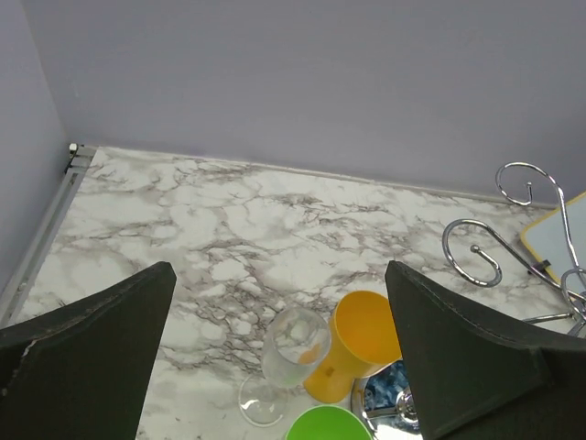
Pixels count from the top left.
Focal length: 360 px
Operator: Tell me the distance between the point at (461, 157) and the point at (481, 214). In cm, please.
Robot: 14.3
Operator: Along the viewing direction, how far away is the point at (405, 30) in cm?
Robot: 55.4
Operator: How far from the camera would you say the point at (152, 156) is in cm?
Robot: 69.0
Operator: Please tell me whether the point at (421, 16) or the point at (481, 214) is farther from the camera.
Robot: point at (481, 214)
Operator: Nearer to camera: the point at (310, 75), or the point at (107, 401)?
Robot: point at (107, 401)
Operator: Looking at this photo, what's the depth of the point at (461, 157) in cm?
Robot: 77.0
